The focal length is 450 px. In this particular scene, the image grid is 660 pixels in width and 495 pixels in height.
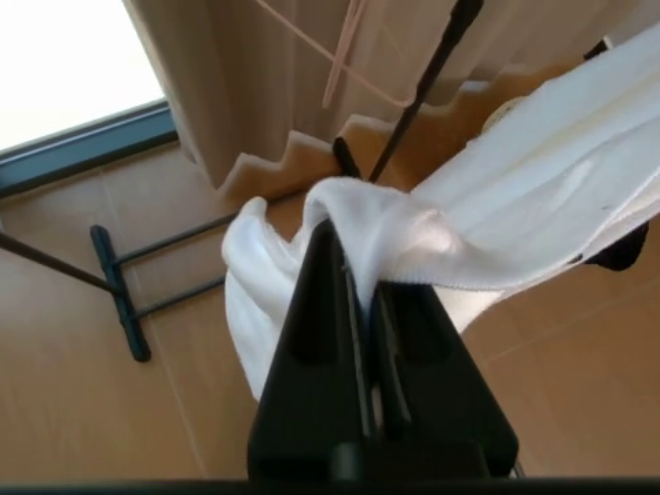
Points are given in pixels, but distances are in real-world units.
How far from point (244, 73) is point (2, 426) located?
107.9 cm

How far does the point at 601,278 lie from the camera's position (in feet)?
4.716

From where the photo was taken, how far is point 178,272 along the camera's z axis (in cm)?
128.1

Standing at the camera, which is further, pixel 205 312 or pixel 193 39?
pixel 205 312

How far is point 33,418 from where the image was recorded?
1.137m

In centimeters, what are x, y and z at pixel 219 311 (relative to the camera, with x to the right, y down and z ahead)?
(-31.8, 18.2, 126.9)

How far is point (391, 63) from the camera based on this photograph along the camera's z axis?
1.174 meters

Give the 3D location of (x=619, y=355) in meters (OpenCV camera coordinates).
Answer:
(0.875, 0.328, 1.372)

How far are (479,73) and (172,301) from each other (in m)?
1.183

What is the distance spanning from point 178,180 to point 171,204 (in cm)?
7.6

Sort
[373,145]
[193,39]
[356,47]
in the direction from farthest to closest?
[373,145]
[356,47]
[193,39]

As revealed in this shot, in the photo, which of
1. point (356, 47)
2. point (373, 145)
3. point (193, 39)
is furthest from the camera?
point (373, 145)

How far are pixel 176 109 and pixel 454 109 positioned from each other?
0.977m

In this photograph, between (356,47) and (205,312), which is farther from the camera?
(205,312)

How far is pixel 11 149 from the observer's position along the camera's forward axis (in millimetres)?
1212

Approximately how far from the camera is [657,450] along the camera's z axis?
1300 millimetres

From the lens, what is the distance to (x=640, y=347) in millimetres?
1385

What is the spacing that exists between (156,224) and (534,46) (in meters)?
1.291

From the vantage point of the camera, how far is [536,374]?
4.369 ft

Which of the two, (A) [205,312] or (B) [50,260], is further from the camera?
(A) [205,312]

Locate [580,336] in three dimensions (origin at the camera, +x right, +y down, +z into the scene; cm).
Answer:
(76.2, 27.1, 137.8)

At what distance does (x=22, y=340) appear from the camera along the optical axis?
118.5cm

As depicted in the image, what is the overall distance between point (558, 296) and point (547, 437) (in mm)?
419
